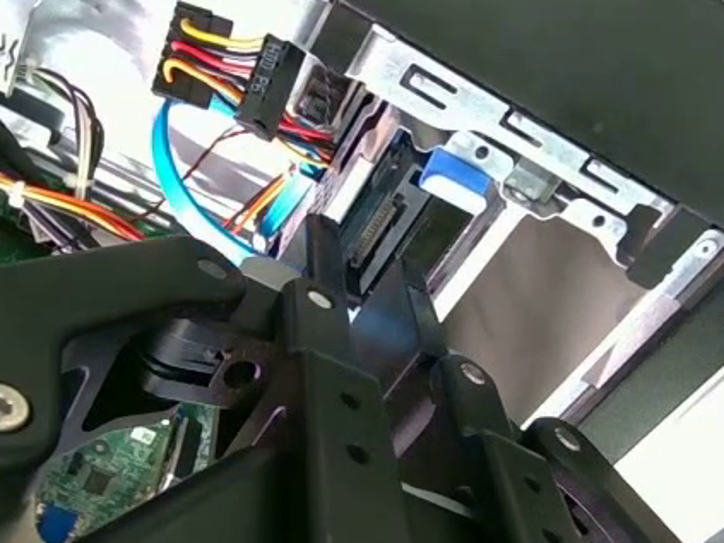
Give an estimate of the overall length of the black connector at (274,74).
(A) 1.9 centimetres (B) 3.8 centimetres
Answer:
A
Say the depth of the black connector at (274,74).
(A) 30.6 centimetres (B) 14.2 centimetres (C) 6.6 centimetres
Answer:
B
